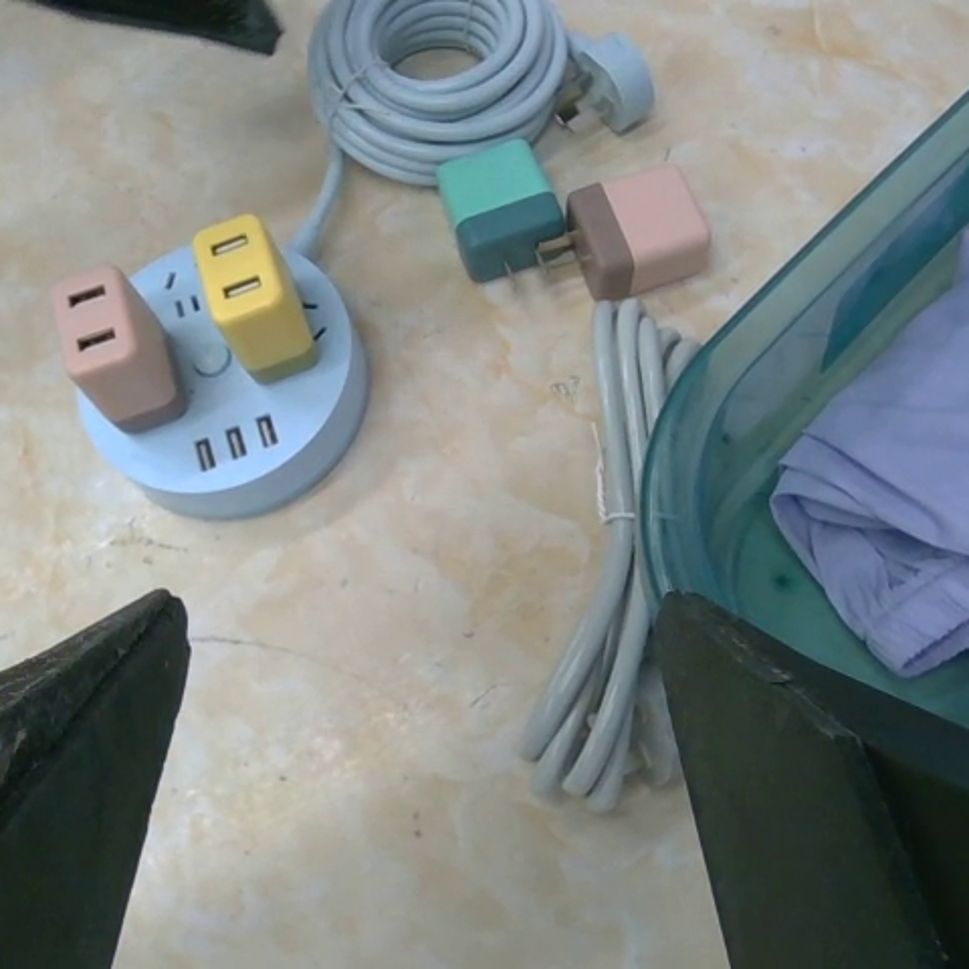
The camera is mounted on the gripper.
Query: In this wrist photo, which way must the yellow plug be shifted sideways to sit at the horizontal centre?
Result: right
Query: Is it left or right that the socket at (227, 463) needs to move in order to be horizontally centred in the image?
Result: right
Query: Is the socket down or up from the yellow plug, going by the image?
Result: down
